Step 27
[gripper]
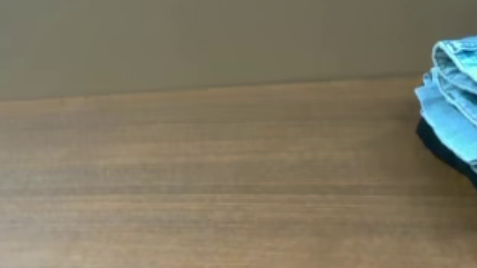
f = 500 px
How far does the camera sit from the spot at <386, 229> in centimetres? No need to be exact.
~38 centimeters
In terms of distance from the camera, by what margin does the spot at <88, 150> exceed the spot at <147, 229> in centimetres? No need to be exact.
~14 centimeters
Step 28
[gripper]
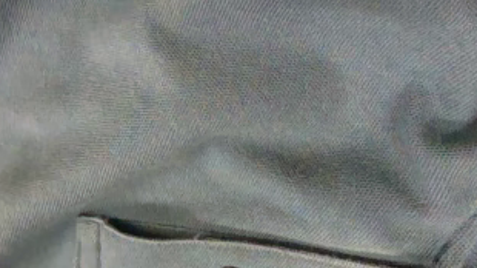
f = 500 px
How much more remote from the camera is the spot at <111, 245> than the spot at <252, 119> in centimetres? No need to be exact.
~3 centimeters
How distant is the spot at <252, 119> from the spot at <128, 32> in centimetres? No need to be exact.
~6 centimeters
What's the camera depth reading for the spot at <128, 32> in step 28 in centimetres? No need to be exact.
~19 centimeters
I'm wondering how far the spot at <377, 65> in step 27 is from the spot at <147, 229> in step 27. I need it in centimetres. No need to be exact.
~34 centimeters
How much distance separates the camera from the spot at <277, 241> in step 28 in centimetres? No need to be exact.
~19 centimeters
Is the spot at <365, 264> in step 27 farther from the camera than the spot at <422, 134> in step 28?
yes
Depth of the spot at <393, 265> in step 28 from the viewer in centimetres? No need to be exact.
~18 centimeters
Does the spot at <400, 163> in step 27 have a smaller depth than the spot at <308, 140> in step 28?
no
